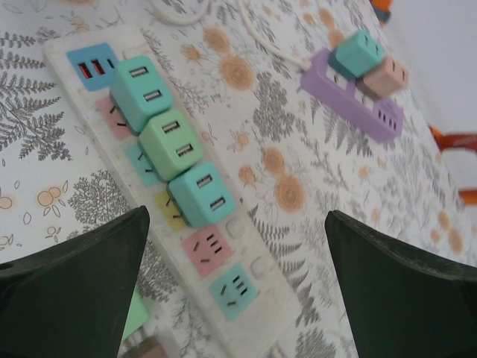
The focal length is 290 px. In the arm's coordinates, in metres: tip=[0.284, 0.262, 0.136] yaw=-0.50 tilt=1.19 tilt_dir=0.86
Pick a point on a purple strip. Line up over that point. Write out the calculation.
Purple strip: at (372, 119)
Spot straight below the gripper: (180, 230)
Gap right in the image: about 0.249 m
Gap up in the image: about 0.155 m
Image right, in the arm's axes = (cos(yaw), sin(yaw)) = (cos(-0.50), sin(-0.50)) = (0.878, -0.479)
Image up, in the arm's axes = (-sin(yaw), cos(yaw)) = (0.479, 0.878)
Move = gap right * image right + gap up * image up = 0.249 * (0.878, -0.479) + 0.155 * (0.479, 0.878) = (0.293, 0.017) m
Goal = tip + move = (0.284, 0.262) + (0.293, 0.017) = (0.577, 0.279) m
Length of the move = sqrt(0.293^2 + 0.017^2) = 0.293 m
Already lined up (within 0.02 m)? 0.293 >= 0.02, so no
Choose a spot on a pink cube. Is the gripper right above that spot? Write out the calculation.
Pink cube: at (384, 78)
Spot straight below the gripper: (180, 230)
Gap right in the image: about 0.224 m
Gap up in the image: about 0.185 m
Image right, in the arm's axes = (cos(yaw), sin(yaw)) = (cos(-0.50), sin(-0.50)) = (0.878, -0.479)
Image up, in the arm's axes = (-sin(yaw), cos(yaw)) = (0.479, 0.878)
Move = gap right * image right + gap up * image up = 0.224 * (0.878, -0.479) + 0.185 * (0.479, 0.878) = (0.285, 0.055) m
Goal = tip + move = (0.284, 0.262) + (0.285, 0.055) = (0.569, 0.317) m
Length of the move = sqrt(0.285^2 + 0.055^2) = 0.290 m
Lined up (within 0.02 m)? 0.290 >= 0.02, so no
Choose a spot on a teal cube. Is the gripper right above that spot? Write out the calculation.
Teal cube: at (358, 52)
Spot straight below the gripper: (180, 230)
Gap right in the image: about 0.179 m
Gap up in the image: about 0.203 m
Image right, in the arm's axes = (cos(yaw), sin(yaw)) = (cos(-0.50), sin(-0.50)) = (0.878, -0.479)
Image up, in the arm's axes = (-sin(yaw), cos(yaw)) = (0.479, 0.878)
Move = gap right * image right + gap up * image up = 0.179 * (0.878, -0.479) + 0.203 * (0.479, 0.878) = (0.254, 0.092) m
Goal = tip + move = (0.284, 0.262) + (0.254, 0.092) = (0.538, 0.354) m
Length of the move = sqrt(0.254^2 + 0.092^2) = 0.270 m
Lined up (within 0.02 m)? 0.270 >= 0.02, so no
